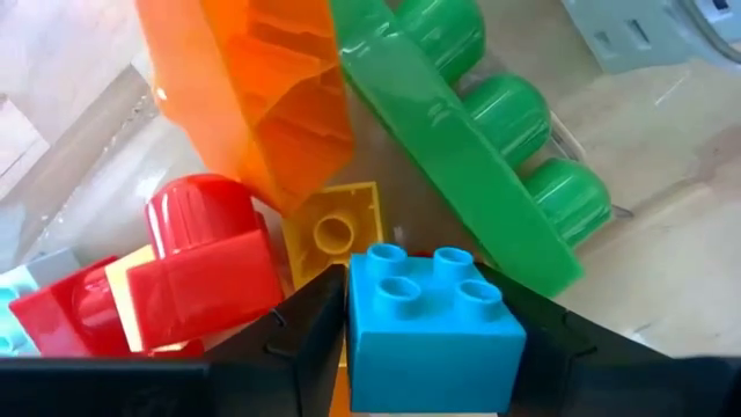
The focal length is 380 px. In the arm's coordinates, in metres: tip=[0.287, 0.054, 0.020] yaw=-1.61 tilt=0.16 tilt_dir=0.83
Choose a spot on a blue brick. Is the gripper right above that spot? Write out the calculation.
Blue brick: at (428, 328)
Where the gripper would land: (408, 277)
Gap right in the image: about 0.005 m
Gap up in the image: about 0.008 m (as if seen from straight overhead; perspective puts the point's pixel below the landing spot)
Image right, in the arm's axes = (cos(yaw), sin(yaw)) = (cos(-1.61), sin(-1.61)) = (-0.039, -0.999)
Image up, in the arm's axes = (-sin(yaw), cos(yaw)) = (0.999, -0.039)
Move = gap right * image right + gap up * image up = 0.005 * (-0.039, -0.999) + 0.008 * (0.999, -0.039) = (0.008, -0.005) m
Target = tip + move = (0.287, 0.054) + (0.008, -0.005) = (0.295, 0.049) m
Length of the move = sqrt(0.008^2 + (-0.005)^2) = 0.009 m
Lined up (within 0.02 m)? 0.009 < 0.02, so yes
